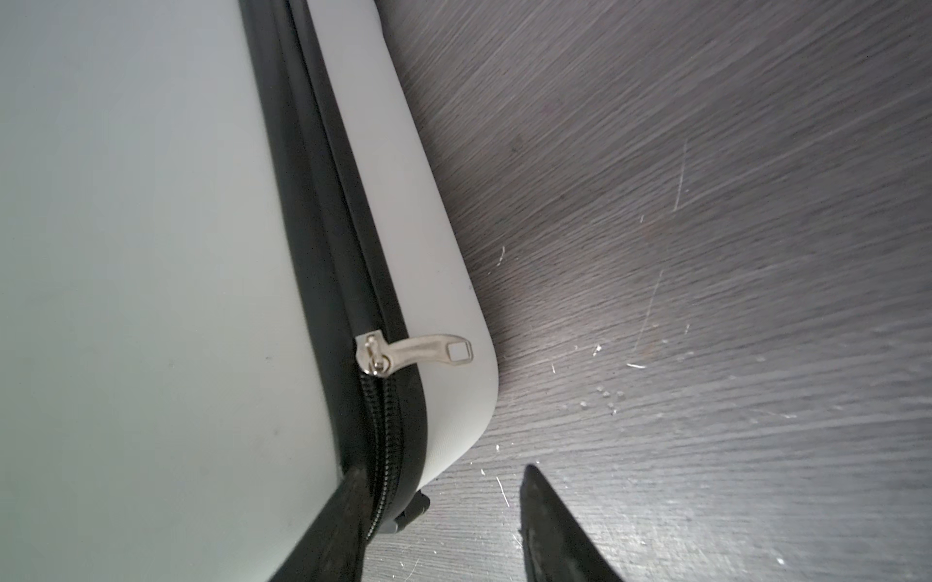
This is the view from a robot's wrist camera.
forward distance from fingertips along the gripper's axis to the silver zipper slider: 2.7cm
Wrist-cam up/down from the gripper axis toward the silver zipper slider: up
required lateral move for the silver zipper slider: left
